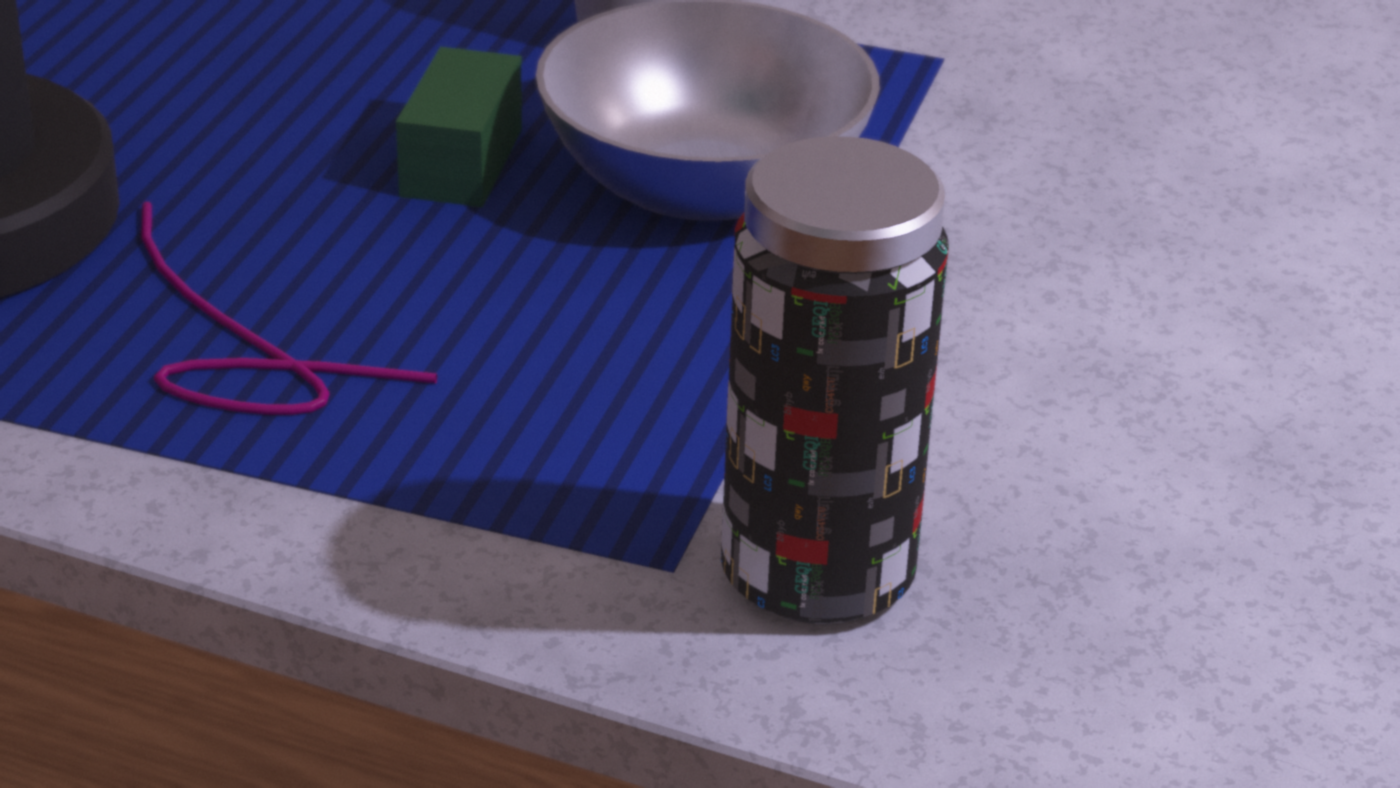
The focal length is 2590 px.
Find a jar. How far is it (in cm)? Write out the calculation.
Position in the image: (832, 376)
Edge pixels: (807, 622), (851, 137)
Size in the image = √((851 − 807)² + (622 − 137)²) = 487 px
Actual size ≈ 16.0 cm
Depth = focal length × actual size ÷ size in the image = 2590 × 16.0 ÷ 487 = 85.1 cm
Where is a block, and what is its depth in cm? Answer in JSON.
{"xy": [459, 126], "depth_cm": 105.1}
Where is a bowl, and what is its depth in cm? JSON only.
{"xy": [699, 97], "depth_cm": 112.2}
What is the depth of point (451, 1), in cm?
122.2
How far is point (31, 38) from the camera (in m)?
1.179
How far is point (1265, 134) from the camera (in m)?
1.142
